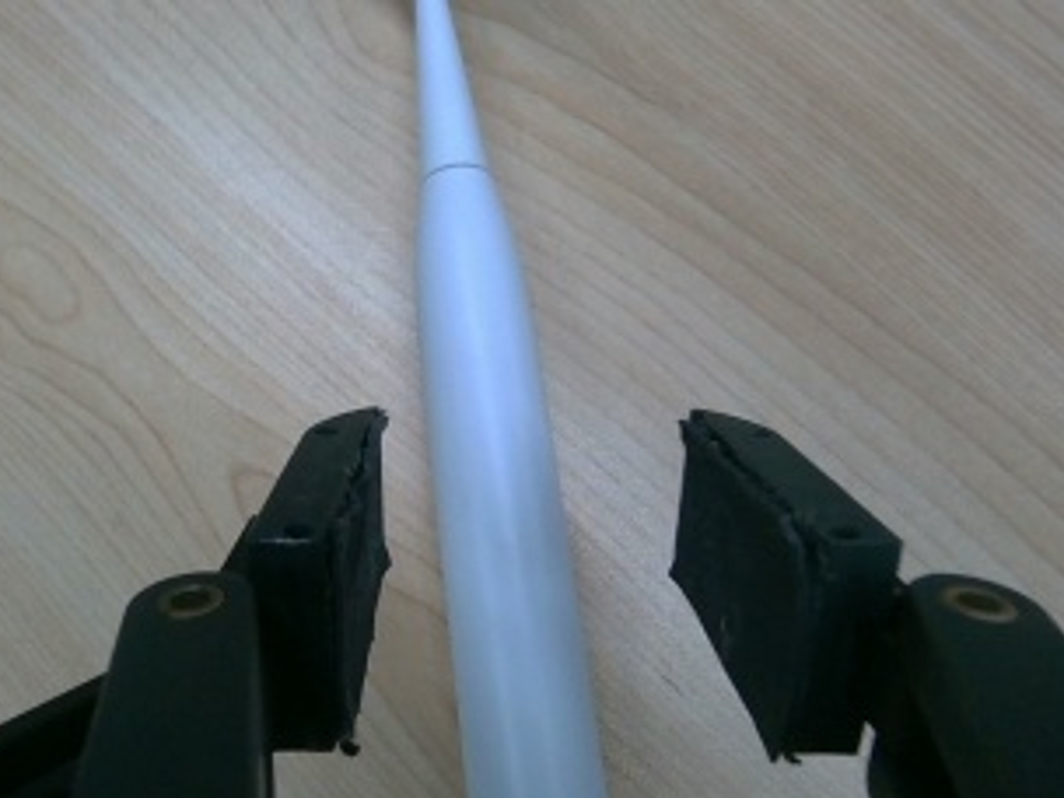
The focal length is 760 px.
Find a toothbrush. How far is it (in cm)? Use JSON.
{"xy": [526, 722], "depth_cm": 13.7}
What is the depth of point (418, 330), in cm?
16.3
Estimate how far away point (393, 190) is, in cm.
17.9
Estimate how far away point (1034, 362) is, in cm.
16.9
